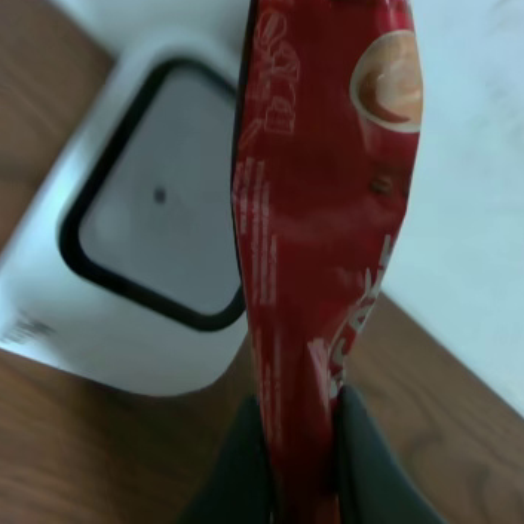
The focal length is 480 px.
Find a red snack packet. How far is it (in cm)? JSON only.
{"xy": [330, 77], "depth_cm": 8.2}
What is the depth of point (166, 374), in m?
0.174
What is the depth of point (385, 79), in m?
0.082
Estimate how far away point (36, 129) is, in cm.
21.3
